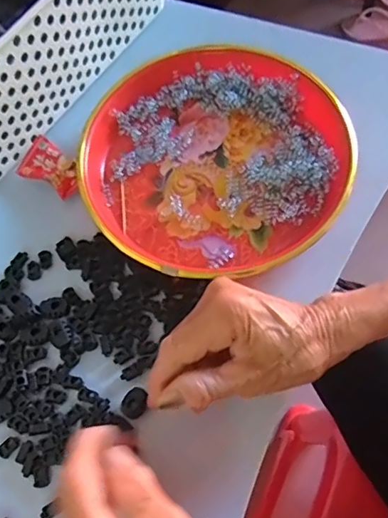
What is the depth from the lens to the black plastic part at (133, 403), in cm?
34.1
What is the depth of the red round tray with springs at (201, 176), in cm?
40.3
